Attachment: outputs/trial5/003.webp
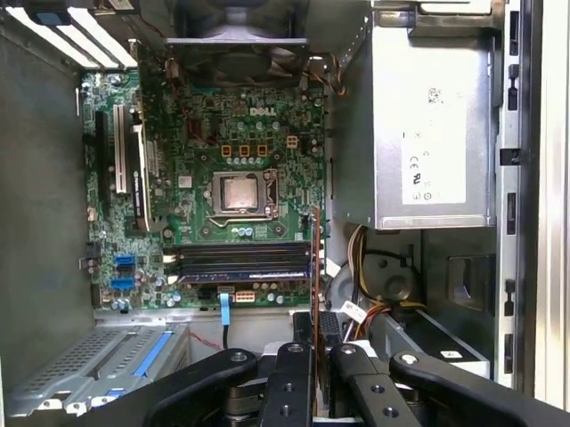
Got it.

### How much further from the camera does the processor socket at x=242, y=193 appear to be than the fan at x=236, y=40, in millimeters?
142mm

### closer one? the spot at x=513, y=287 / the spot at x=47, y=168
the spot at x=513, y=287

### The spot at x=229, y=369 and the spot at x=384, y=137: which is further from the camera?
the spot at x=384, y=137

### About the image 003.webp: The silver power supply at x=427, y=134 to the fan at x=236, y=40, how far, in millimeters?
136mm

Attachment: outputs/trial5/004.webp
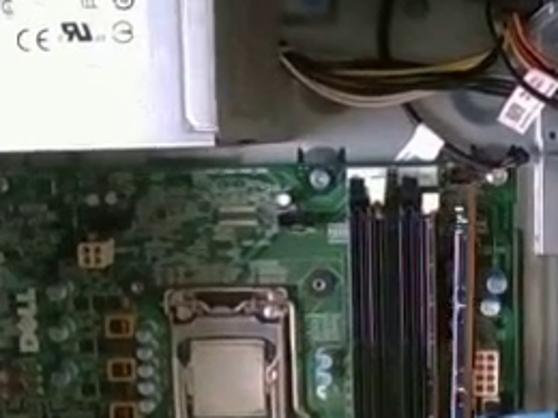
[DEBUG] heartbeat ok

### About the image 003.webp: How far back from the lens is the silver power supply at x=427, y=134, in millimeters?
227mm

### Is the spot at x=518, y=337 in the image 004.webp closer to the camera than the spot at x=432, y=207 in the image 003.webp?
no

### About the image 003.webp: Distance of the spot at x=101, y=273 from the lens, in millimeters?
362mm

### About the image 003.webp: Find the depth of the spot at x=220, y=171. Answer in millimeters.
363mm

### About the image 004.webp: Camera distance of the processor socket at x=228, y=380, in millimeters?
355mm

